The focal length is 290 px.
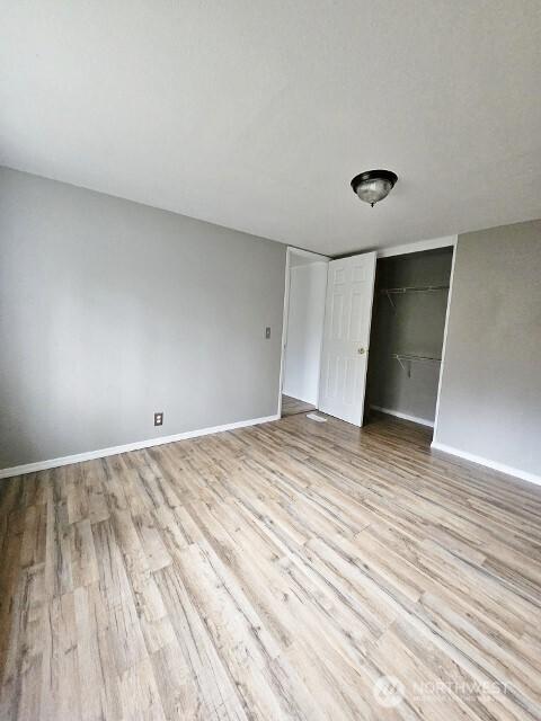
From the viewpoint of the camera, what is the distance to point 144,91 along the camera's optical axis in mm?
1323

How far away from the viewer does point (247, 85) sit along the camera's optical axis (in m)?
1.26

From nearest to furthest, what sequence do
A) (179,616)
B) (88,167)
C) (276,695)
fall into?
(276,695), (179,616), (88,167)

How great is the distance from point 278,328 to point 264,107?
241 centimetres

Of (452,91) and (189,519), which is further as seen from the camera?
(189,519)

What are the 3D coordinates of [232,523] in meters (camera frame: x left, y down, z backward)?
(0.23, 1.01, -1.79)

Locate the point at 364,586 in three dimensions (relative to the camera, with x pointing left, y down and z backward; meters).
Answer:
(-0.46, 1.10, -1.40)

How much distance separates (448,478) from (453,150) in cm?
241

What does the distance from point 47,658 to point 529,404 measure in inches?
136

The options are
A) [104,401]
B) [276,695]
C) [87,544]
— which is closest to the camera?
[276,695]

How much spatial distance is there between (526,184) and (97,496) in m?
3.57

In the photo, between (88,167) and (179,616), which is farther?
(88,167)

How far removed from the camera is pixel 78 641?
109cm

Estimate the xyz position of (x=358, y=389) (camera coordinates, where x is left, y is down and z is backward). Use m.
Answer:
(-1.12, 0.36, -3.64)

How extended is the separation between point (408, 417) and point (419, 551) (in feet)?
8.99

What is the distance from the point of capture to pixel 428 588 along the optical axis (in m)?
1.41

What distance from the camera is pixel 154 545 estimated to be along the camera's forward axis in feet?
5.19

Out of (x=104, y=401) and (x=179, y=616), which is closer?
(x=179, y=616)

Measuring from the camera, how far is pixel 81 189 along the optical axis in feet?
7.48

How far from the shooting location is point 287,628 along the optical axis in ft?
3.88

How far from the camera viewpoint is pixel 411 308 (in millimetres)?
4062

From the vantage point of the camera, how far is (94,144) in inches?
68.3

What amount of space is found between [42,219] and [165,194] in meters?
0.92
